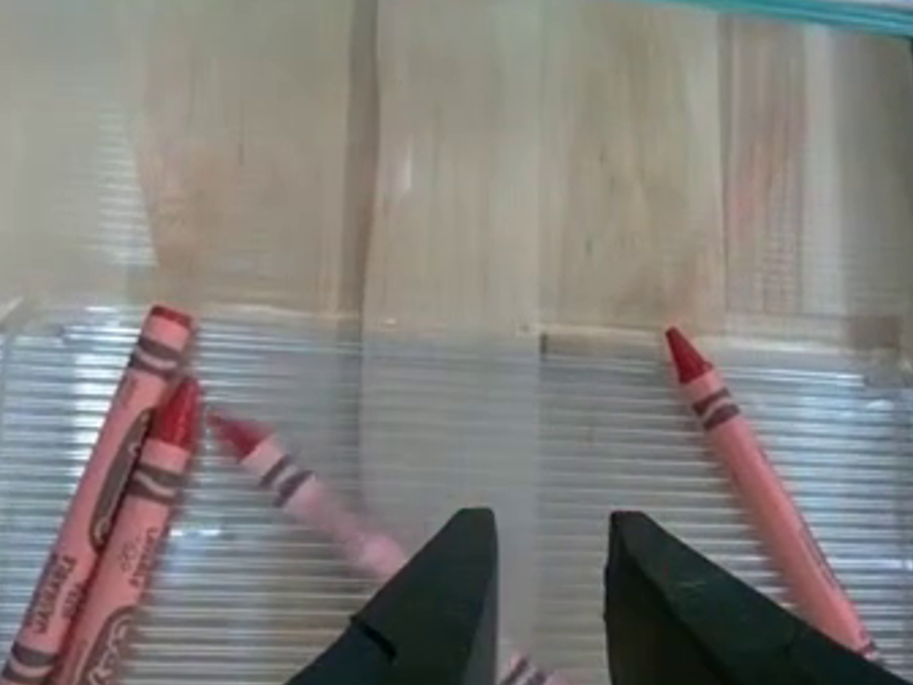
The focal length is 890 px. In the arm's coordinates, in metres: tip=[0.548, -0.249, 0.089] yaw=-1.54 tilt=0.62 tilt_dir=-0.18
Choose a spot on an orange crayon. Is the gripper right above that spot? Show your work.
Orange crayon: at (93, 659)
Going straight down, the gripper lands at: (475, 590)
Offset right in the picture ≈ -0.073 m
Offset up in the picture ≈ -0.015 m
Picture right, in the arm's axes = (cos(yaw), sin(yaw)) = (cos(-1.54), sin(-1.54)) = (0.031, -1.000)
Picture up, in the arm's axes = (-sin(yaw), cos(yaw)) = (1.000, 0.031)
Move = offset right × picture right + offset up × picture up = -0.073 × (0.031, -1.000) + (-0.015) × (1.000, 0.031) = (-0.017, 0.073) m
Target = tip + move = (0.548, -0.249) + (-0.017, 0.073) = (0.531, -0.176) m
Distance to move = √((-0.017)² + 0.073²) = 0.075 m
Lined up (within 0.02 m)? 0.075 ≥ 0.02, so no
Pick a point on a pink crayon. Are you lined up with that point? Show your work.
Pink crayon: at (28, 675)
Going straight down, the gripper lands at: (475, 590)
Offset right in the picture ≈ -0.085 m
Offset up in the picture ≈ -0.017 m
Picture right, in the arm's axes = (cos(yaw), sin(yaw)) = (cos(-1.54), sin(-1.54)) = (0.031, -1.000)
Picture up, in the arm's axes = (-sin(yaw), cos(yaw)) = (1.000, 0.031)
Move = offset right × picture right + offset up × picture up = -0.085 × (0.031, -1.000) + (-0.017) × (1.000, 0.031) = (-0.020, 0.084) m
Target = tip + move = (0.548, -0.249) + (-0.020, 0.084) = (0.528, -0.165) m
Distance to move = √((-0.020)² + 0.084²) = 0.086 m
Lined up (within 0.02 m)? 0.086 ≥ 0.02, so no
